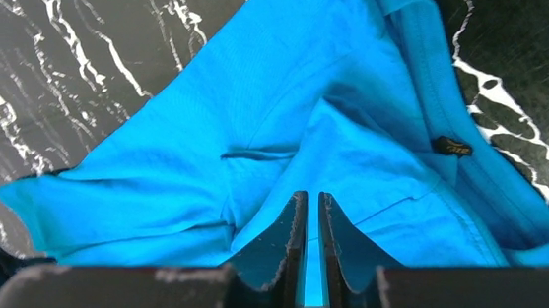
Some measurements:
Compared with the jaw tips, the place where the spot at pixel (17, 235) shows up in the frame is lower.
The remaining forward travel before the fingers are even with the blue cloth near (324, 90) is 0.09 m.
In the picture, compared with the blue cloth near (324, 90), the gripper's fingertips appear lower.
